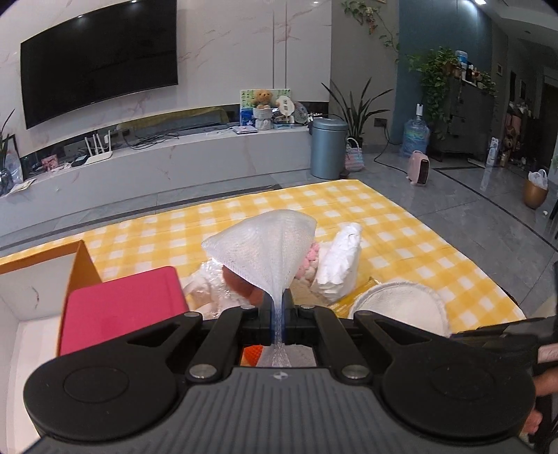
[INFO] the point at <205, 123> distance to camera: 5.9 feet
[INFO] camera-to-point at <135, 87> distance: 4.4 feet
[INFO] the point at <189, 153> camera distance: 5.2 feet
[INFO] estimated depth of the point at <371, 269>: 1.4 feet
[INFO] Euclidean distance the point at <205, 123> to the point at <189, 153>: 1.2 feet
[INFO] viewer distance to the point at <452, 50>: 6.1 feet
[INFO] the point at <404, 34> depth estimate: 5.9 feet
